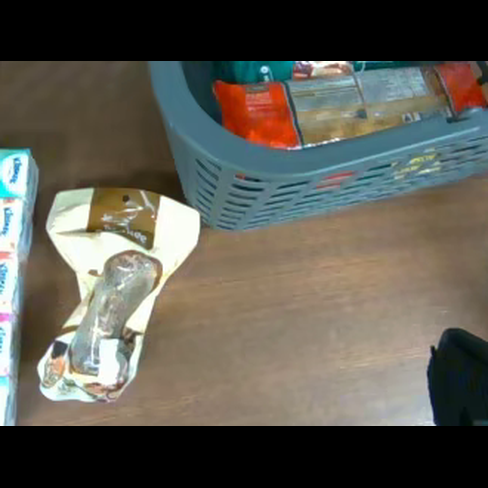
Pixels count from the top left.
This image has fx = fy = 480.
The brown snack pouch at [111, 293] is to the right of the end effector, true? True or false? false
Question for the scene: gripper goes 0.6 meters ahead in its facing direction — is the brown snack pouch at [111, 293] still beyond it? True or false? false
